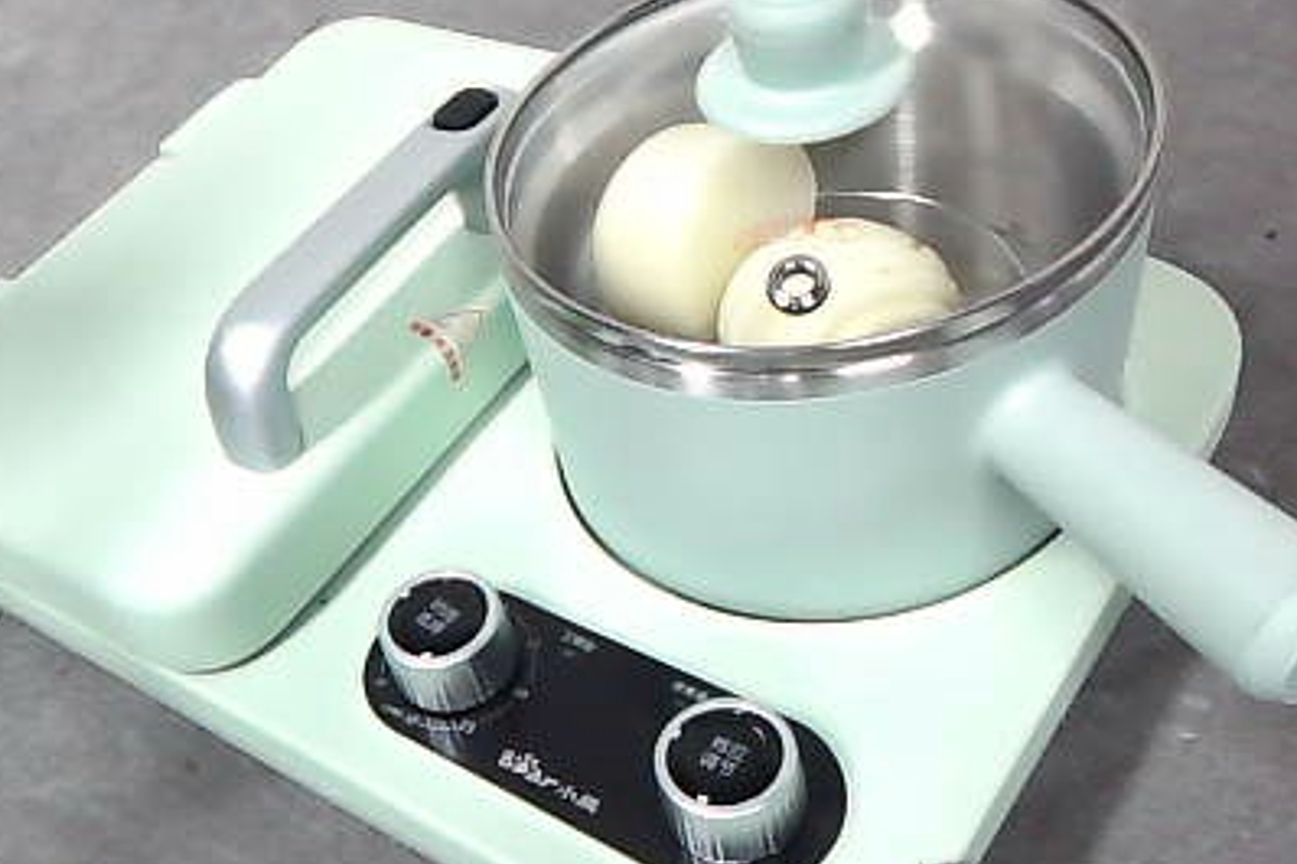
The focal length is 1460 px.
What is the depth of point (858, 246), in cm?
35.5
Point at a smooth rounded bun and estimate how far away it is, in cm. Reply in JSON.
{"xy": [699, 220], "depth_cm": 37.8}
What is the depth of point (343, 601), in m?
0.41
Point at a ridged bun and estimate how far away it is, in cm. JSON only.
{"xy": [839, 282], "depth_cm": 35.0}
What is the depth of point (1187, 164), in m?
0.53
